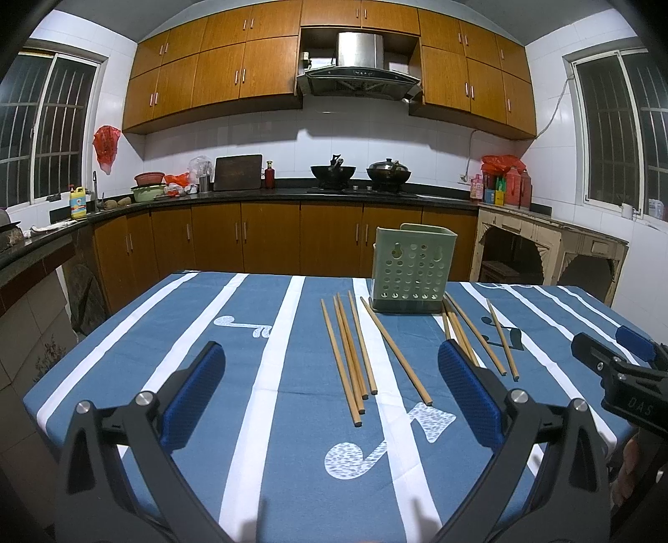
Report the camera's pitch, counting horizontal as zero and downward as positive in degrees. 20 deg
